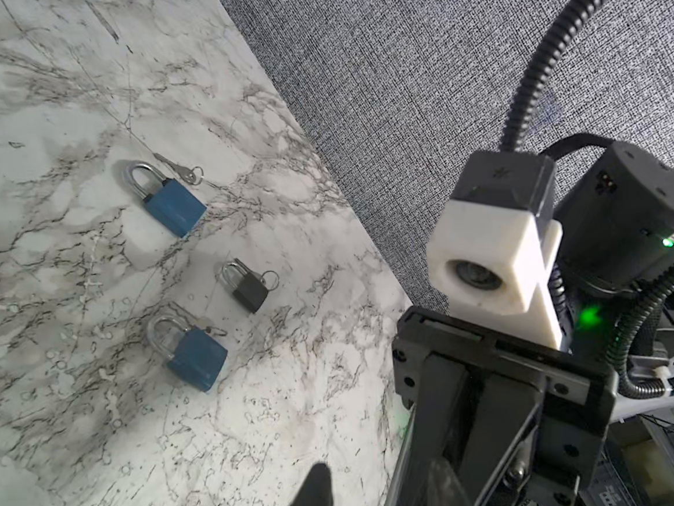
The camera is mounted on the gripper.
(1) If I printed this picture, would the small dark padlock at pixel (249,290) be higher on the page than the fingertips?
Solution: Yes.
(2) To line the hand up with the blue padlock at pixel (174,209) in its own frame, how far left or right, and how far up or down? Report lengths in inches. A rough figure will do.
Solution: Go 7 in to the left and 1 in down.
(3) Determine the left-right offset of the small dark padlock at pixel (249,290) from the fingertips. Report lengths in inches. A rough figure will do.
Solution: I'd say 5 in to the left.
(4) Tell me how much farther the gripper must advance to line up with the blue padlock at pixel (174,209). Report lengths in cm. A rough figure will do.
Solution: That'd be 27 cm.
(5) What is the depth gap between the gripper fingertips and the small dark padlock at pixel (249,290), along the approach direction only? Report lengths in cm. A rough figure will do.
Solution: About 27 cm along the axis.
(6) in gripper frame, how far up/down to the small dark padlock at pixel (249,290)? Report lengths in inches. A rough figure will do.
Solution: Move 4 in down.
